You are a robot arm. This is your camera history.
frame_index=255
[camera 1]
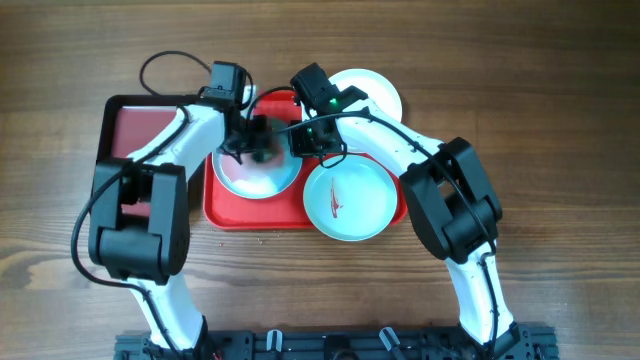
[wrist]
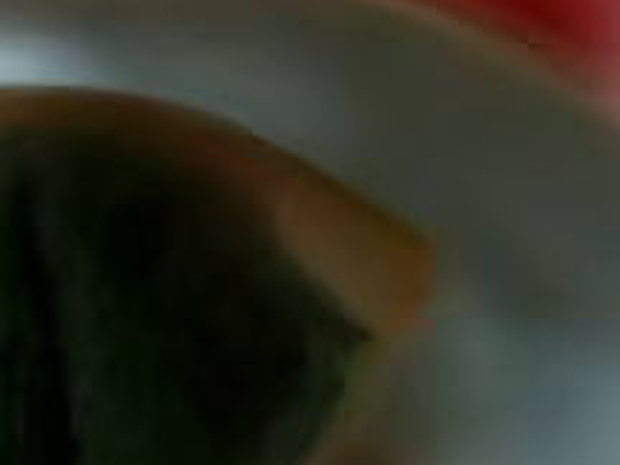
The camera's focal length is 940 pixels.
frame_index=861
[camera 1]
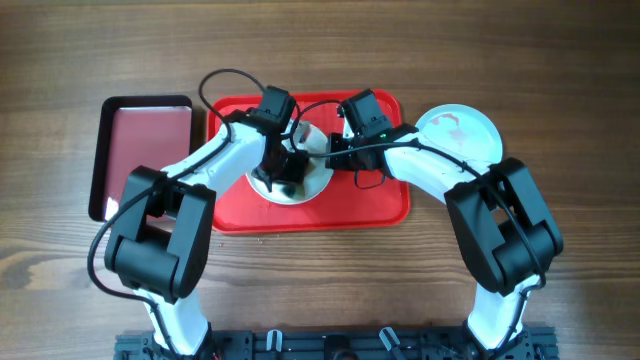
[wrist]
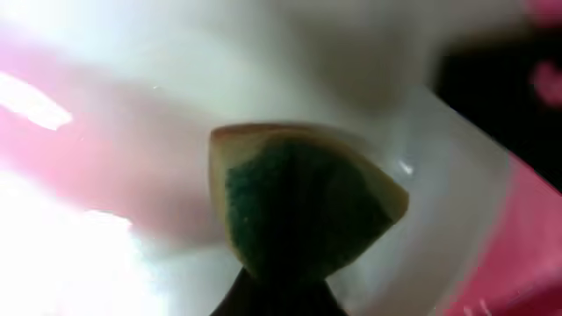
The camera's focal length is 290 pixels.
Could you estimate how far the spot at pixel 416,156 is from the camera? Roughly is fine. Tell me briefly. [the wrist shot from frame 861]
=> About 10 cm from the camera.
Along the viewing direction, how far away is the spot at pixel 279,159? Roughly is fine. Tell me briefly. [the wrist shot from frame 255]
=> Depth: 10 cm.
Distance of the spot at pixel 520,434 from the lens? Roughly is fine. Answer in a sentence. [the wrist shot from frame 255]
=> It's 12 cm away.
